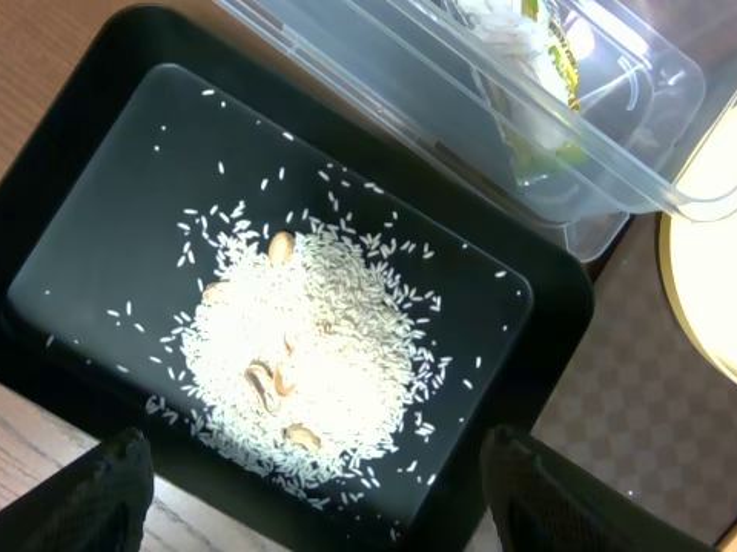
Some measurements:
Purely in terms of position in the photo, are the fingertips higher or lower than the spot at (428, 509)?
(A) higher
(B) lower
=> A
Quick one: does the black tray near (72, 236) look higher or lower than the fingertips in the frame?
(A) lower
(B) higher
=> B
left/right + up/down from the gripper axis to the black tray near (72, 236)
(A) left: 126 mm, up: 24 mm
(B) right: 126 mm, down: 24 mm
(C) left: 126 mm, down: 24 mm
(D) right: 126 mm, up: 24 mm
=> C
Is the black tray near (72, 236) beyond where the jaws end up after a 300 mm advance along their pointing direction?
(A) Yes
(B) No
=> B
